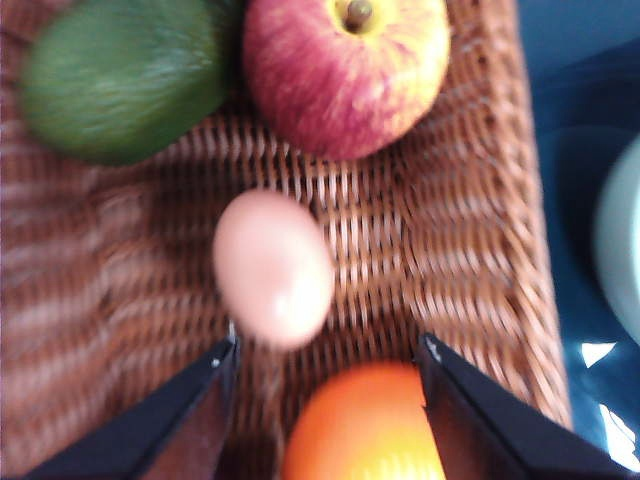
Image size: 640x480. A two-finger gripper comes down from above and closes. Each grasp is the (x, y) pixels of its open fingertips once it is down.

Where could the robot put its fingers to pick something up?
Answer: [[187, 267], [351, 260]]

